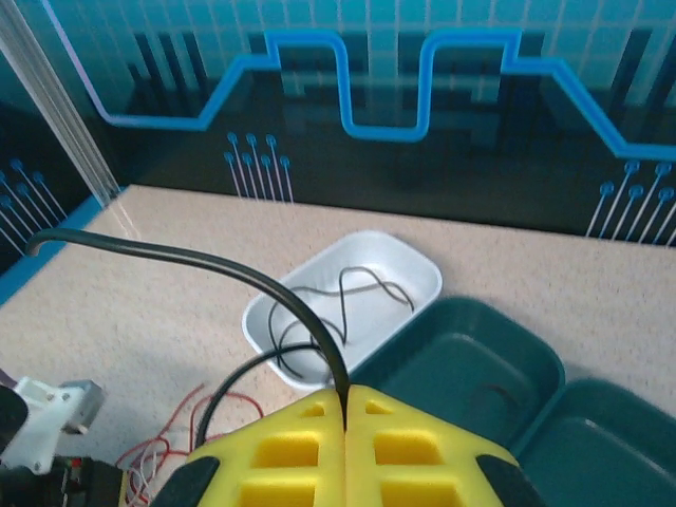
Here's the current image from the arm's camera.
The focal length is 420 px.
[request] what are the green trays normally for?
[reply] They're for holding and sorting small items.
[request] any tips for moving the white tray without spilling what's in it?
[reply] keep it level, grip the rim
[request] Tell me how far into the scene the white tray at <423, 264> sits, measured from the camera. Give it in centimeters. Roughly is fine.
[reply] 55 cm
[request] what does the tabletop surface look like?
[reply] beige with fine speckles
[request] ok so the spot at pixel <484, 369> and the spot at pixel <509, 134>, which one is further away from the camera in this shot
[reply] the spot at pixel <509, 134>
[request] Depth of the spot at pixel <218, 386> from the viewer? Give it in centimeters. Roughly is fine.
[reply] 52 cm
